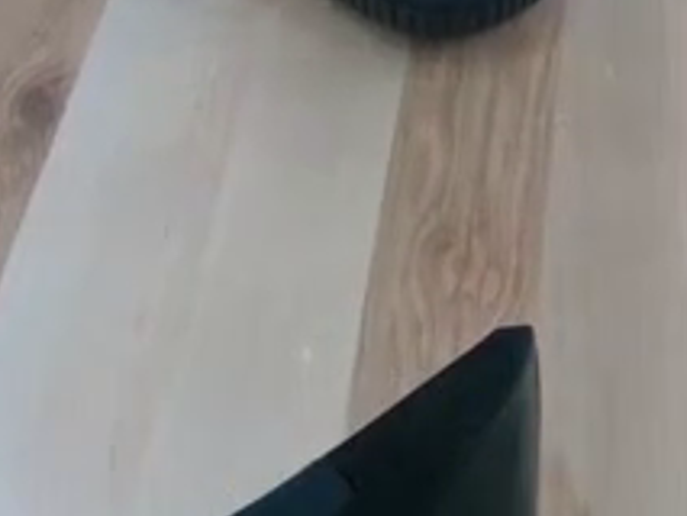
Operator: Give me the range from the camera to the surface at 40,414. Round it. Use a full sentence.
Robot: The distance between the lens and the surface at 40,414 is 27 cm.
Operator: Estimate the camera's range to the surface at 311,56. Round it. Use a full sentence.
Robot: Seen from the camera, the surface at 311,56 lies at a depth of 32 cm.
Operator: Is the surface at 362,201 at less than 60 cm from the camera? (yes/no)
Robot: Yes.
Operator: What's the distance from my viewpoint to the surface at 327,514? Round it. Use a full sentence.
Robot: The surface at 327,514 is at a depth of 7 cm.
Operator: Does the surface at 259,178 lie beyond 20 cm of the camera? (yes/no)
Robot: Yes.
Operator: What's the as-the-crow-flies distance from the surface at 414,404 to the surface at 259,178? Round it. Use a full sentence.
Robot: Going straight from the surface at 414,404 to the surface at 259,178 covers 22 cm.
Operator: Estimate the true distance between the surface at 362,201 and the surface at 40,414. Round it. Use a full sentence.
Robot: The surface at 362,201 and the surface at 40,414 are 9 cm apart.
